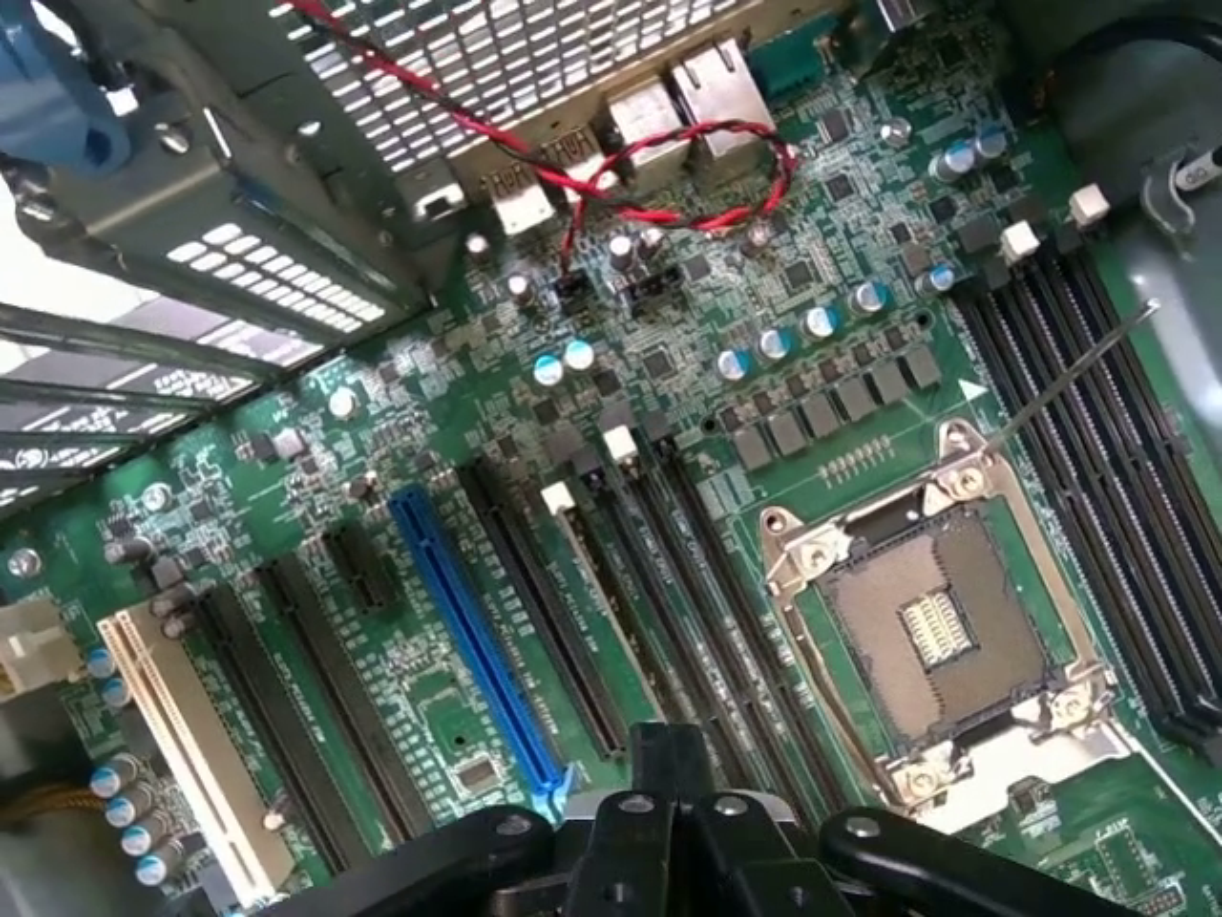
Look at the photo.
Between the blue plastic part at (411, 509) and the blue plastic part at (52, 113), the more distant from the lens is the blue plastic part at (411, 509).
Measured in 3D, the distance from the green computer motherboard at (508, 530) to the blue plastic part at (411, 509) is 1.1 inches.
